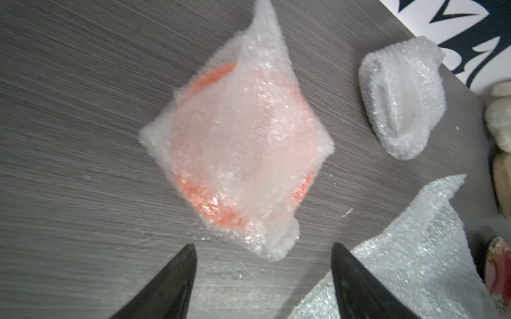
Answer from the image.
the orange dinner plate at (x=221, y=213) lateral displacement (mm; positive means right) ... -30
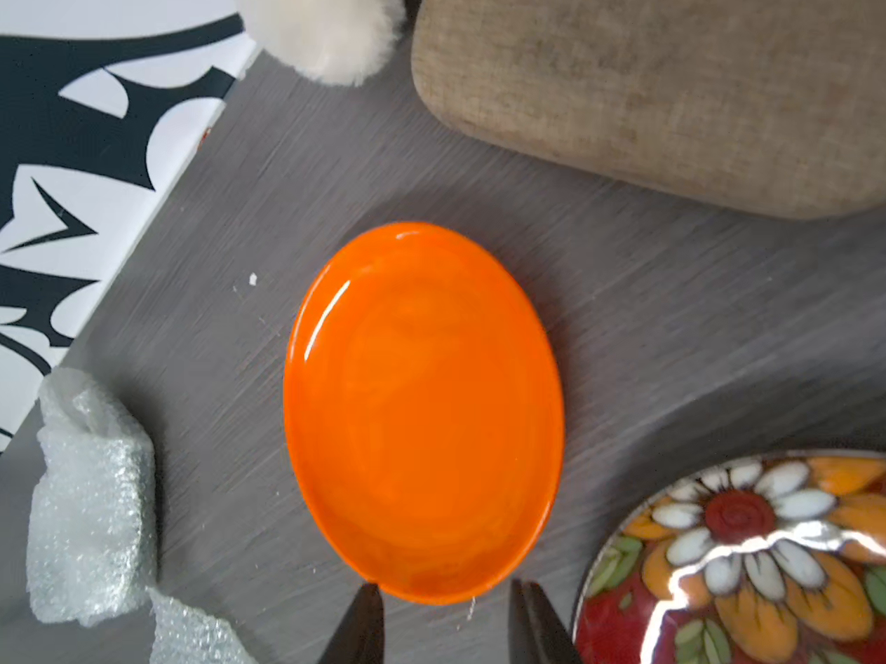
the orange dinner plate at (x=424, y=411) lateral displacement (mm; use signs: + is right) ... -21
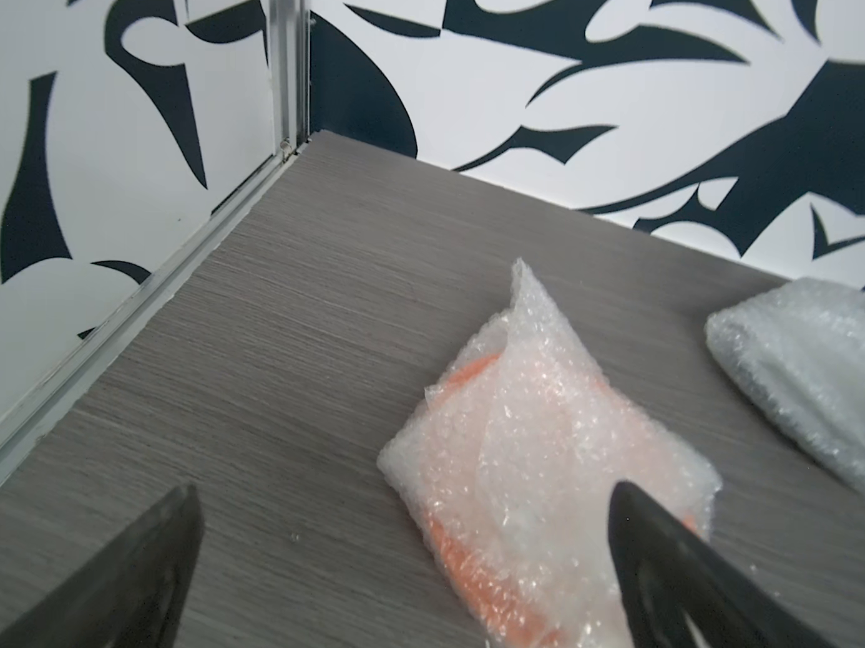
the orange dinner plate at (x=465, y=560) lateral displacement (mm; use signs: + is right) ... 35
